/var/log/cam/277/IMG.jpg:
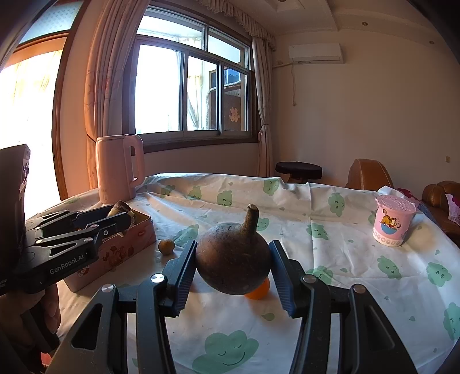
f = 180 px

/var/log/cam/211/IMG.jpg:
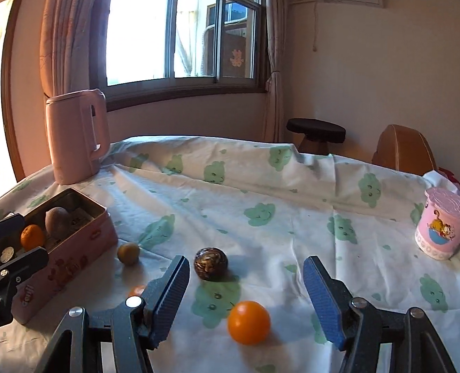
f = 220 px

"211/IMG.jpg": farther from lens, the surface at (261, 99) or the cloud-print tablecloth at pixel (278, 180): surface at (261, 99)
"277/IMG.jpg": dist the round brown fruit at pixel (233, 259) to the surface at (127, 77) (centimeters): 145.7
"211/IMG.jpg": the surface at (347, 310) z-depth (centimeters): 6.2
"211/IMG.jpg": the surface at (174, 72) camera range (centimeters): 137.8
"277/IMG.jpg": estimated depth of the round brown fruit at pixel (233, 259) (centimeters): 9.2
